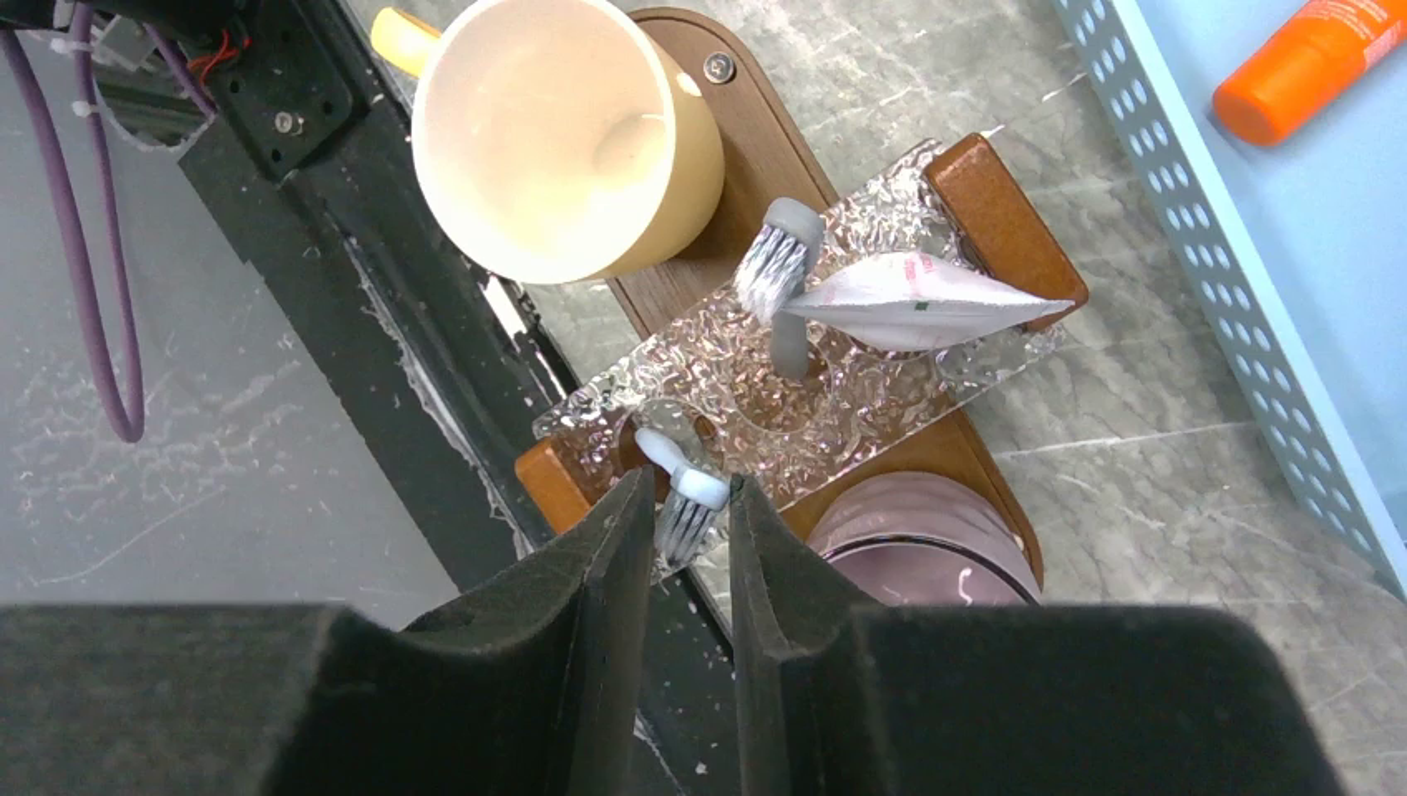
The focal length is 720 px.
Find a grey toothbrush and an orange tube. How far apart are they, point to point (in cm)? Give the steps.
Grey toothbrush: pixel (783, 252), depth: about 11.7 cm
Orange tube: pixel (1341, 33), depth: about 23.1 cm
Difference in the image plane: about 21.3 cm
Depth difference = 23.1 - 11.7 = 11.4 cm
Straight-line distance = sqrt(difference in the image plane^2 + depth difference^2) = sqrt(21.3^2 + 11.4^2) = 24.2 cm
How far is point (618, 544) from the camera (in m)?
0.101
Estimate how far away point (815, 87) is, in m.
0.302
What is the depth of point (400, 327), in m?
0.369
